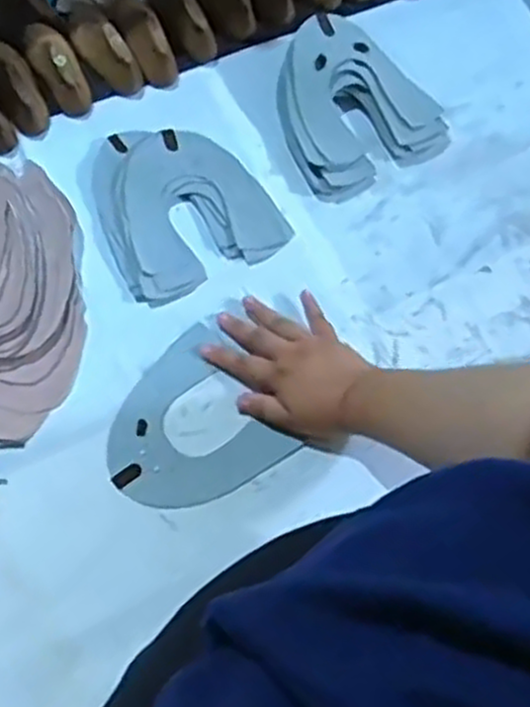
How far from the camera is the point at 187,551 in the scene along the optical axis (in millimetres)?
698

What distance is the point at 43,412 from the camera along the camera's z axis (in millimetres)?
722

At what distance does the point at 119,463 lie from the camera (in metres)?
0.713

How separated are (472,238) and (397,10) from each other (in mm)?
300

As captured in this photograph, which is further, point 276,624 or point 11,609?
point 11,609

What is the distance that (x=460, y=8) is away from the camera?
0.963 meters

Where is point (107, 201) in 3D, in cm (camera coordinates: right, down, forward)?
(-16.5, -16.0, 80.8)

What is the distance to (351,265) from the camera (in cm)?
83.2

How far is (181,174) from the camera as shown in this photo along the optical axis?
2.711 ft

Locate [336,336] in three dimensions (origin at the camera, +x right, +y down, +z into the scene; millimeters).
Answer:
(67, -17, 774)

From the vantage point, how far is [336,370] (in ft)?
2.386

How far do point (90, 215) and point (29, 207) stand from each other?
66 mm

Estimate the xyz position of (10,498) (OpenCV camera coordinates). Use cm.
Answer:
(-22.8, 13.0, 69.2)

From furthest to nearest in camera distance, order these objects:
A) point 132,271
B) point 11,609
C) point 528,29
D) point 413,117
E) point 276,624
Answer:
point 528,29 → point 413,117 → point 132,271 → point 11,609 → point 276,624

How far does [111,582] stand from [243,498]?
0.137 meters

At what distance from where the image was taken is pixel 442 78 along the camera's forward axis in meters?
0.914

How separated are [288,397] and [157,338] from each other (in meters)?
0.143

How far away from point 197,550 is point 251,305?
0.236m

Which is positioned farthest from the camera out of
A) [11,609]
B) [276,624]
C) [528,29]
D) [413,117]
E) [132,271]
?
[528,29]

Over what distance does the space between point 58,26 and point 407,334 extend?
539 millimetres

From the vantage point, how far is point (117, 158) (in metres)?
0.829

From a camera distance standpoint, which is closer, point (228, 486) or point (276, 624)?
point (276, 624)
